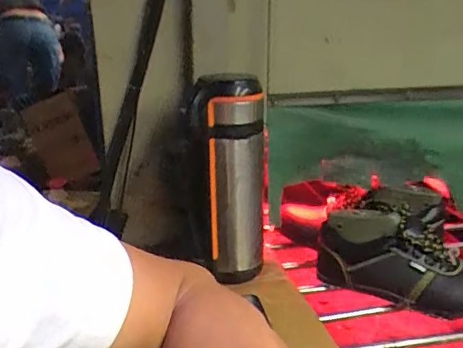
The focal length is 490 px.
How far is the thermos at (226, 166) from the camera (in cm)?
67.6
